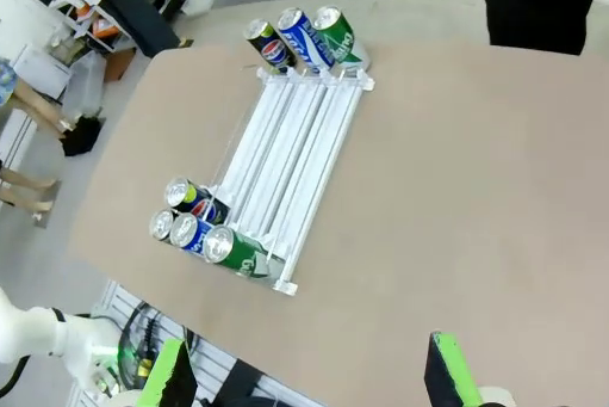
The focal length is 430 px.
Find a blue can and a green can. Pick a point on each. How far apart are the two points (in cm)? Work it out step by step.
Blue can: pixel (190, 230), depth: about 59.2 cm
Green can: pixel (227, 248), depth: about 55.0 cm
Difference across the image: about 6.6 cm
Depth difference = 59.2 - 55.0 = 4.2 cm
Straight-line distance = sqrt(difference across the image^2 + depth difference^2) = sqrt(6.6^2 + 4.2^2) = 7.8 cm
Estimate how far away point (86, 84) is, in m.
3.022
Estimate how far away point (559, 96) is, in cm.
55.3
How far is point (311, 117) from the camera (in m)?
0.747
